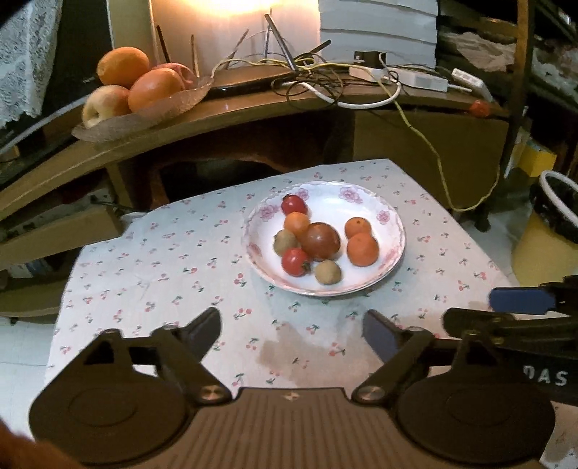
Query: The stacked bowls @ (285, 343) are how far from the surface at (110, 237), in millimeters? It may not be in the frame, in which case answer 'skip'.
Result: skip
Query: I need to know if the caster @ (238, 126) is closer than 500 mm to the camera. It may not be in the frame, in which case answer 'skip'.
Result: skip
Query: Compute the depth of the surface at (310, 329) in camera coordinates. Measure in millimeters.
Result: 246
Query: If you measured from the camera, would the surface at (178, 204) or the dark red-brown fruit @ (320, 241) be closer? It may not be in the frame, in which case answer 'skip'.
Result: dark red-brown fruit @ (320, 241)
Query: Is it the case that the white flowered plate is closer to the camera than the surface at (208, 77)? It may not be in the frame, in which case answer 'skip'.
Result: yes
Query: Please verify whether the lens is less than 200 mm from the wooden desk @ (252, 119). It may not be in the frame, in which case answer 'skip'.
Result: no
